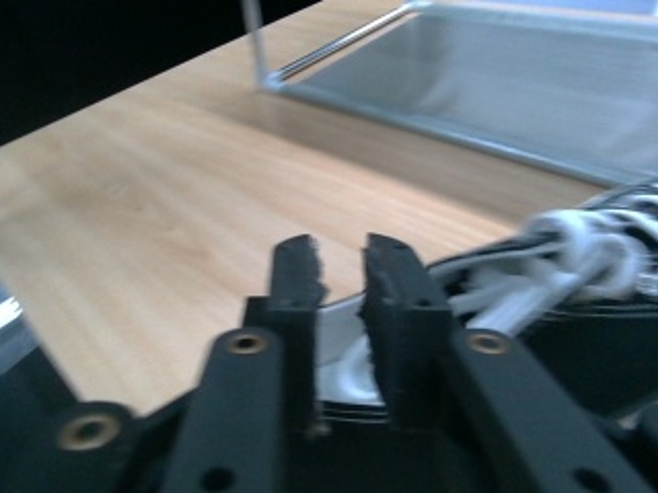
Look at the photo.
[request] Along the viewing direction, how far away is the surface at <188, 339>, in centimeters? Answer in a sentence.
[reply] The picture puts the surface at <188, 339> at a depth of 22.7 centimetres.
[request] What is the Euclidean distance between the surface at <624, 286> and the surface at <175, 128>, in centimeters? Answer in a sentence.
[reply] The segment joining the surface at <624, 286> and the surface at <175, 128> has a length of 36.7 centimetres.
[request] Which is nearest the camera out of the surface at <624, 286> and the surface at <175, 128>? Answer in a sentence.
[reply] Of the surface at <624, 286> and the surface at <175, 128>, the camera is closer to the surface at <624, 286>.
[request] 51 centimetres — is the surface at <293, 122> closer than that to the camera?
[reply] yes
[request] how far between the surface at <293, 122> and the surface at <87, 342>
Answer in centimeters. Answer in a sentence.
[reply] The real-world distance between the surface at <293, 122> and the surface at <87, 342> is approximately 24.1 centimetres.
